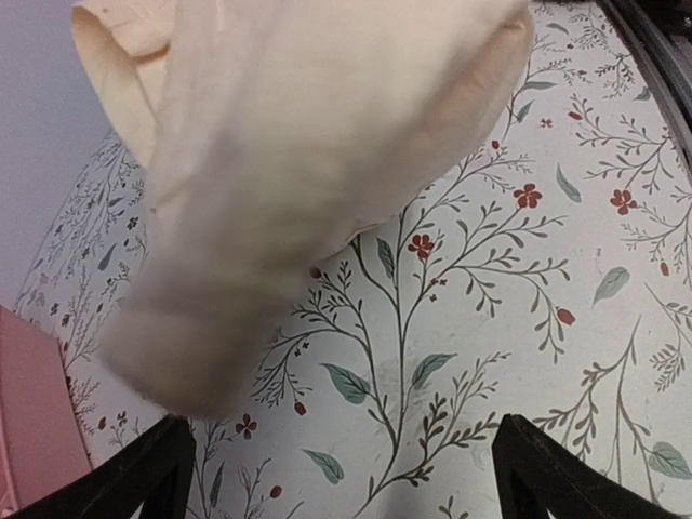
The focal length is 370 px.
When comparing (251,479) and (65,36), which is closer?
(251,479)

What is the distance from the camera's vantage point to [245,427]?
0.629 ft

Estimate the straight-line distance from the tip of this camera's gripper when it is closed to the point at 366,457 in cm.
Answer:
8.6

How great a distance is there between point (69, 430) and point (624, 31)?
615 millimetres

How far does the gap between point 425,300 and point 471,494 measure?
104 millimetres

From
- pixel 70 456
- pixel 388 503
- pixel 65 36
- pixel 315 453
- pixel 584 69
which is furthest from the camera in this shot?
pixel 65 36

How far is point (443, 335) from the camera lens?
182 mm

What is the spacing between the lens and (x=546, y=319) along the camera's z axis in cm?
16.6

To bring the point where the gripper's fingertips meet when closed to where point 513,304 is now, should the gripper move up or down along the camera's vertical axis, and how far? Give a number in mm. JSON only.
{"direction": "up", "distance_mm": 26}

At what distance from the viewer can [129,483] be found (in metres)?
0.06

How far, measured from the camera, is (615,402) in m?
0.13

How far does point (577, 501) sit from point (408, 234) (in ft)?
0.59

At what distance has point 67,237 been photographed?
38.2cm

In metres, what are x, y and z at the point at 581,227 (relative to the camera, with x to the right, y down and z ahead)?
(0.137, -0.016, 0.181)

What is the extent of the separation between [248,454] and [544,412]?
158mm

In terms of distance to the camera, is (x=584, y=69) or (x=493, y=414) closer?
(x=493, y=414)

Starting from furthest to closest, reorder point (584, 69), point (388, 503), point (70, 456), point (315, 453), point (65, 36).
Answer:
1. point (65, 36)
2. point (584, 69)
3. point (70, 456)
4. point (315, 453)
5. point (388, 503)

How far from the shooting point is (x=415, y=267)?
206 millimetres

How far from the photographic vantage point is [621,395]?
13.4 cm

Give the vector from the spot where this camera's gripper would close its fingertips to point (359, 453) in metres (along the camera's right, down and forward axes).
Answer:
(0.008, 0.047, 0.072)

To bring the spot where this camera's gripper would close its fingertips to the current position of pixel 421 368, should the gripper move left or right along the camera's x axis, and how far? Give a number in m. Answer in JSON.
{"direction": "right", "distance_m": 0.039}

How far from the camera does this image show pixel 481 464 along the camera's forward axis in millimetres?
144

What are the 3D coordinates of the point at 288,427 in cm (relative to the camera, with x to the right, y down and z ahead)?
(-3.0, 9.4, 18.4)

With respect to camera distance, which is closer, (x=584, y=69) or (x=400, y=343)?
(x=400, y=343)

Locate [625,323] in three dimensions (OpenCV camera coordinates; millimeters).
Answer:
(144, 35, 148)

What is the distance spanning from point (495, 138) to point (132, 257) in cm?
32.0

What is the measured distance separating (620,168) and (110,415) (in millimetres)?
403
